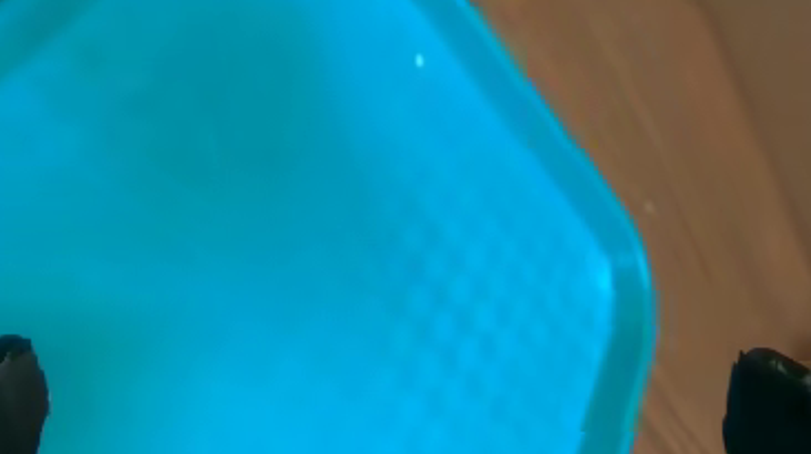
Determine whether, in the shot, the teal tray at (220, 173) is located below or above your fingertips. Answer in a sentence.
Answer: In the shot, the teal tray at (220, 173) is above the fingertips.
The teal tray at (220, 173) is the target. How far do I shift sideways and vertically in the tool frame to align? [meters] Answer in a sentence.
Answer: Move the gripper 0.053 m to the left and 0.042 m down.
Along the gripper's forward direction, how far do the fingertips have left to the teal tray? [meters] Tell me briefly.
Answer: 0.126 m forward.
